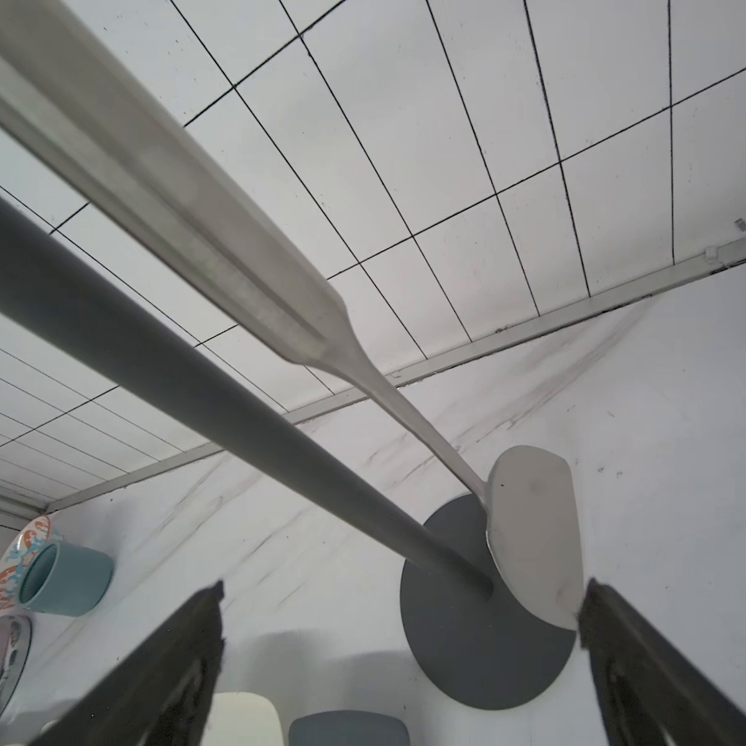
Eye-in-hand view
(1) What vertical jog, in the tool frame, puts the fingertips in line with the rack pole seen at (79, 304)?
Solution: up: 5.9 cm
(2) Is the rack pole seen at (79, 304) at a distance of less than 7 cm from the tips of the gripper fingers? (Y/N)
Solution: N
